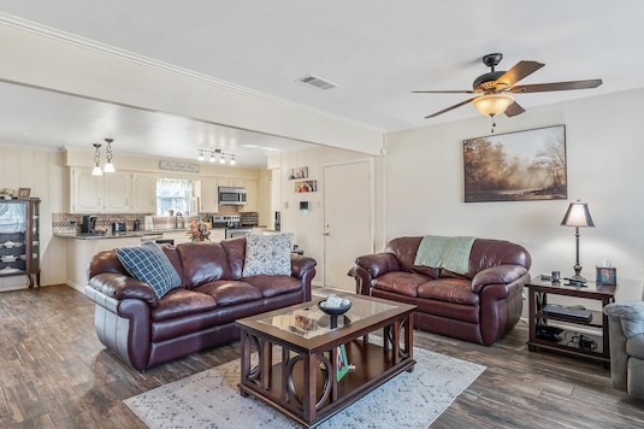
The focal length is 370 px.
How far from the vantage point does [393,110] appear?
14.4 ft

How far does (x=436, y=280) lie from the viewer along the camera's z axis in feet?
14.1

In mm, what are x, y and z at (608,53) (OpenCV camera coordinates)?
(2248, -1267, 2955)

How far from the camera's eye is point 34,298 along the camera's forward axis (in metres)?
5.50

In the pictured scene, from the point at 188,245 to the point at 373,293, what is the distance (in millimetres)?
2263

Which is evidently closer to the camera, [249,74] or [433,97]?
[249,74]

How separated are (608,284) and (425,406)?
7.41 feet

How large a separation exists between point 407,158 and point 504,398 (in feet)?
11.3

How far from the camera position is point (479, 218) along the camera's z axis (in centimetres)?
476

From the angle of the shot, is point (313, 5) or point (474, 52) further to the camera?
point (474, 52)

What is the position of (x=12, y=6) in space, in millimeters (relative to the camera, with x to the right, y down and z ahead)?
(-1808, -1215, 2020)

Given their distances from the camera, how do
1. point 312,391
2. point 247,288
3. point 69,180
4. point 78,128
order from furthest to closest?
1. point 69,180
2. point 78,128
3. point 247,288
4. point 312,391

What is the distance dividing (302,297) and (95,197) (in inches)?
188

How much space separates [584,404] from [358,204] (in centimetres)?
375

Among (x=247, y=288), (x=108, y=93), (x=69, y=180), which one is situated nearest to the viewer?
(x=108, y=93)

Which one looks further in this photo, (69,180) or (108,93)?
(69,180)

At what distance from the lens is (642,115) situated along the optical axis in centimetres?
373

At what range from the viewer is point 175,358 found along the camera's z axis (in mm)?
3167

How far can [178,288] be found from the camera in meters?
3.67

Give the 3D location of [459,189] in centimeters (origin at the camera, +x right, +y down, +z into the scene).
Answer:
(181, -33, 491)

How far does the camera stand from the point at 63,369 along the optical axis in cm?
301

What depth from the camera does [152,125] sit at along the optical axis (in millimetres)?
4705

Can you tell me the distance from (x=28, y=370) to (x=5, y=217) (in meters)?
4.29
